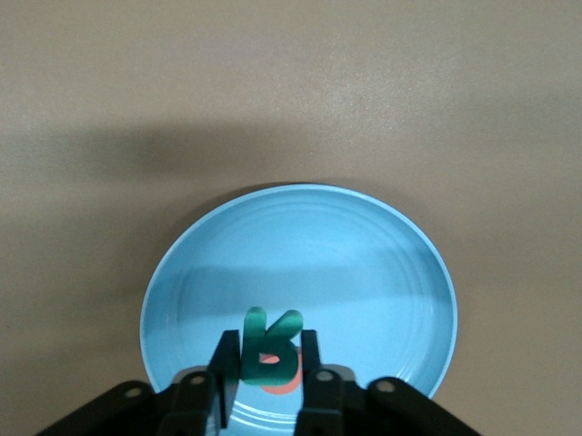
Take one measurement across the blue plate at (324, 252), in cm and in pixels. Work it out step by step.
Real size ≈ 18.2 cm
Opposite edges: (148, 286), (453, 291)
Size in pixels = sqrt((453 - 148)^2 + (291 - 286)^2) = 305 px
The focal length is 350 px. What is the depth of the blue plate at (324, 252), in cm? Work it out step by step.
Distance = focal length * real size / size in pixels = 350 * 18.2 / 305 = 20.9 cm
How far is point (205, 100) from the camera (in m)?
0.205
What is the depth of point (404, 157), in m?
0.220
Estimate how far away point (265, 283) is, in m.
0.229
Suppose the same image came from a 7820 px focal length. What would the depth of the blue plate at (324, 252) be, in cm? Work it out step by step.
Distance = focal length * real size / size in pixels = 7820 * 18.2 / 305 = 466.6 cm
